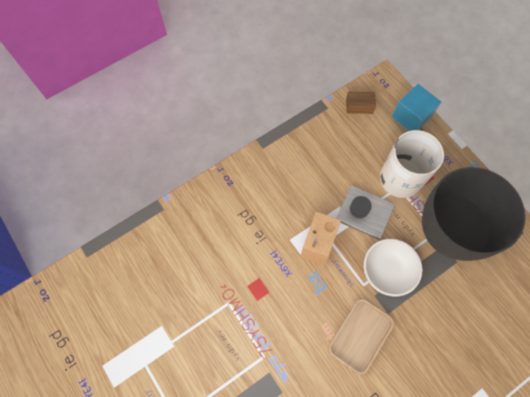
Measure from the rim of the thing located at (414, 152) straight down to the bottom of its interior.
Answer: 10.7cm
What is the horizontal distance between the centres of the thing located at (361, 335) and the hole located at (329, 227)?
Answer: 18.0cm
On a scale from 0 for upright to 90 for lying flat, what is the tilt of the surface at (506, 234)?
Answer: 6°
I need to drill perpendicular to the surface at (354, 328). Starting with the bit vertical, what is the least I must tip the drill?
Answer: 0°
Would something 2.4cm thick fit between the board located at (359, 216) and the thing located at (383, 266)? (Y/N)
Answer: N
